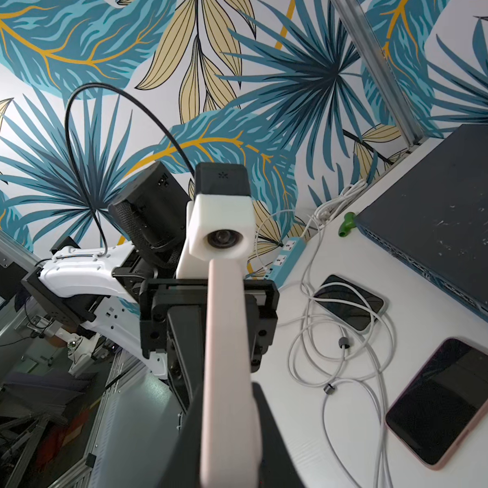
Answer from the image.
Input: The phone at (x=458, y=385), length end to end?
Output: around 14.8 centimetres
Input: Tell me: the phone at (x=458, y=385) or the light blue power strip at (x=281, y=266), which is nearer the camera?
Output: the phone
